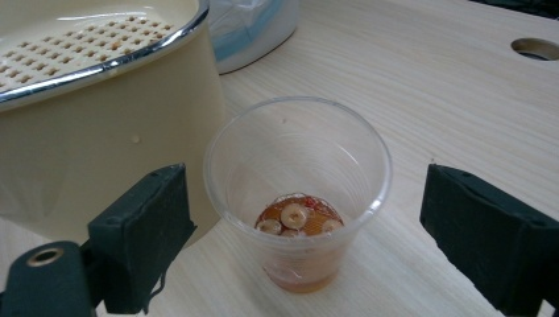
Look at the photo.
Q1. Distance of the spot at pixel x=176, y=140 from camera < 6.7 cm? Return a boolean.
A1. false

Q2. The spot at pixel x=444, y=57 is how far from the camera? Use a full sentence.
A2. The camera sees the spot at pixel x=444, y=57 at a depth of 31.1 cm.

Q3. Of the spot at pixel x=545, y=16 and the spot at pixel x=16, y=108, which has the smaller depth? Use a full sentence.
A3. Comparing the spot at pixel x=545, y=16 and the spot at pixel x=16, y=108, the smaller distance from the camera belongs to the spot at pixel x=16, y=108.

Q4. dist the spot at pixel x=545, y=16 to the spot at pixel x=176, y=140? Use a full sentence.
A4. The distance of the spot at pixel x=545, y=16 from the spot at pixel x=176, y=140 is about 49.6 cm.

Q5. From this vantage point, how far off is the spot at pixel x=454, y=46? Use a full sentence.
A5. The spot at pixel x=454, y=46 is at a depth of 32.5 cm.

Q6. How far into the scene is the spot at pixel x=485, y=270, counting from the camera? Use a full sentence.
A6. The spot at pixel x=485, y=270 has a depth from the camera of 7.0 cm.

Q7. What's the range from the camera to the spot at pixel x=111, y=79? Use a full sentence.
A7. The spot at pixel x=111, y=79 has a depth from the camera of 9.6 cm.

